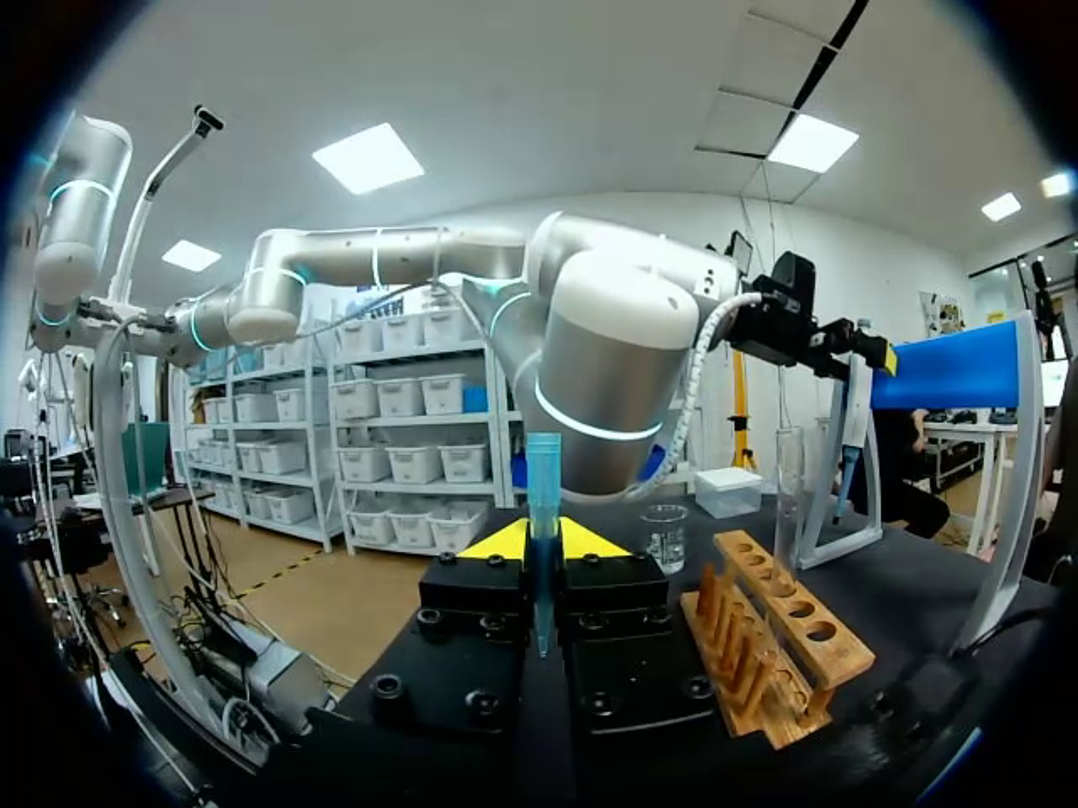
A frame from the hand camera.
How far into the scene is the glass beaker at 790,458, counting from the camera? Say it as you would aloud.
One hundred eighty-six millimetres
